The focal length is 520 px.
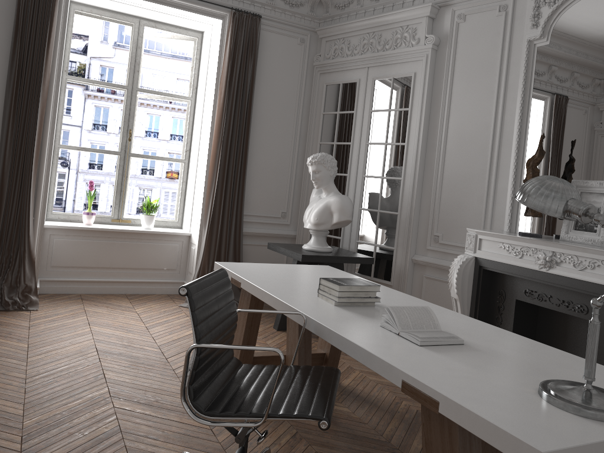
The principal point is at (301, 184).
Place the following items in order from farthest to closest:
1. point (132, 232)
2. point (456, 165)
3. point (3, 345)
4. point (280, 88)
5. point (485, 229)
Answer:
point (280, 88), point (132, 232), point (456, 165), point (485, 229), point (3, 345)

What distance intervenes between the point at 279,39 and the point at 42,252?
334 centimetres

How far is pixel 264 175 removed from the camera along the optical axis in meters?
5.84

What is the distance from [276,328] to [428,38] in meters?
3.03

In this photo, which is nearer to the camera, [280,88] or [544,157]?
[544,157]

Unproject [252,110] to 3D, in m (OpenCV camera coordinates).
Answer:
(-0.54, -0.81, 5.68)

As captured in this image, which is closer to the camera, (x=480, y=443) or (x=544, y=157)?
(x=480, y=443)

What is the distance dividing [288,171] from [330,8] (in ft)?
6.27

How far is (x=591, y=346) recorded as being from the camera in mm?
1582

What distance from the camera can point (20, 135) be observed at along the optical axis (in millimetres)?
4669

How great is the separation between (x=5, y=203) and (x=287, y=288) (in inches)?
122

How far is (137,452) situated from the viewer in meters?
2.44

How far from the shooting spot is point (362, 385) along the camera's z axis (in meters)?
3.61

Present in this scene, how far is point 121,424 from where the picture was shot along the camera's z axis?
2687mm

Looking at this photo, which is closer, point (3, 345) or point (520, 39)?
point (3, 345)

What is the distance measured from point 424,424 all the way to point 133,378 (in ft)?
7.27

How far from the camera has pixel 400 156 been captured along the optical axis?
16.4ft

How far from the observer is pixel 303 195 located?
5921 millimetres

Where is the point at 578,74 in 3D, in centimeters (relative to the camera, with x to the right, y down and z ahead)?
(198, -79, 373)

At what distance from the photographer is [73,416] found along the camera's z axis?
107 inches

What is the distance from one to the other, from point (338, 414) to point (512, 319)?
1.48m

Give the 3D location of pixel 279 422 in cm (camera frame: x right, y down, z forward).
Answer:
(-12, 133, 291)

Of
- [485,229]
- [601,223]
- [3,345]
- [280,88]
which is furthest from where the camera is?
[280,88]
